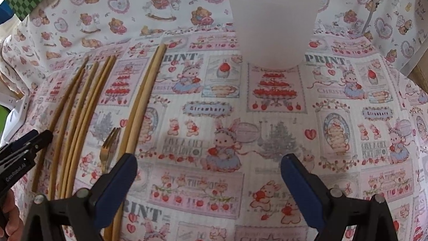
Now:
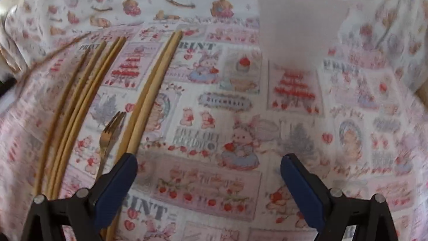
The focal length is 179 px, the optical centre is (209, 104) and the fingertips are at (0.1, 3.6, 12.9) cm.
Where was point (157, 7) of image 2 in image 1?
[141, 23]
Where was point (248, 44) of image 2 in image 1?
[229, 49]
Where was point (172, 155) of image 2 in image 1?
[162, 163]
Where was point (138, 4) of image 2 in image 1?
[122, 23]
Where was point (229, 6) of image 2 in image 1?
[207, 13]
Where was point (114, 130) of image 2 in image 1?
[112, 144]
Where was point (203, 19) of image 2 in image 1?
[185, 29]
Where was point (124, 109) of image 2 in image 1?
[118, 125]
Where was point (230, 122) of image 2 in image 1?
[212, 128]
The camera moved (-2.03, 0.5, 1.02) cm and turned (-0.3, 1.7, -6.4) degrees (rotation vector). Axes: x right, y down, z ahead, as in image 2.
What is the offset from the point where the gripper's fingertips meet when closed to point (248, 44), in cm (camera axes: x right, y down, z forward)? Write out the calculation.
In image 1: (229, 49)
Lens distortion: too large to triangulate
Depth: about 18.4 cm
Right of the camera: about 4.3 cm
Down from the camera: about -6.4 cm
From the fingertips = (right, down, depth) - fingertips = (4.3, -6.4, 18.4) - (0.1, 3.6, 12.9) = (4.2, -10.0, 5.5) cm
Would the fingertips close on that exact spot? no
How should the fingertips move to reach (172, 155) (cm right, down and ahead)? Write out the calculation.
In image 1: (162, 163)
Lens distortion: too large to triangulate
Depth: about 12.7 cm
Right of the camera: about -2.7 cm
Down from the camera: about 3.8 cm
From the fingertips = (right, down, depth) - fingertips = (-2.7, 3.8, 12.7) - (0.1, 3.6, 12.9) = (-2.8, 0.2, -0.2) cm
Would the fingertips close on that exact spot? maybe
